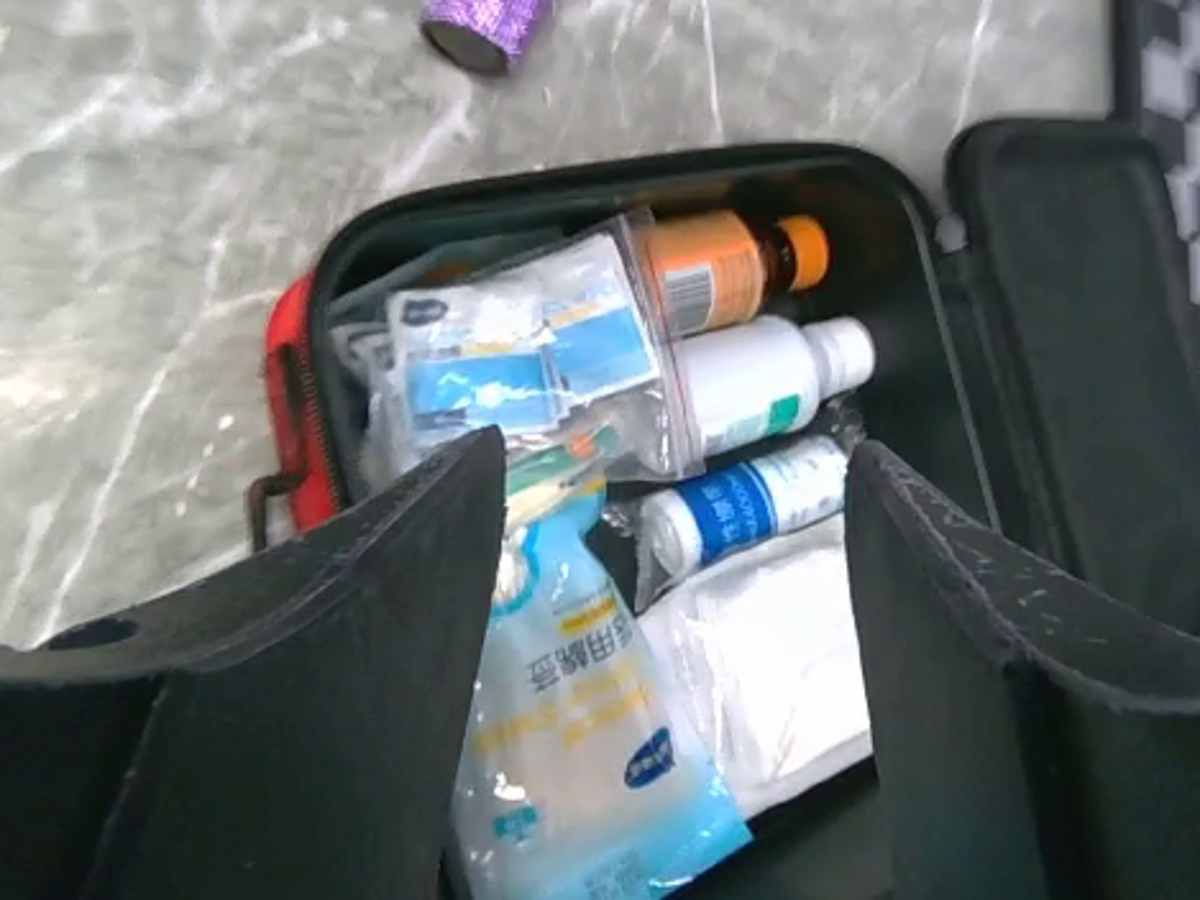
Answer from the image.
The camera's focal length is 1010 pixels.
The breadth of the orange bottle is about 38mm.
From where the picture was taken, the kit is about 365mm away.
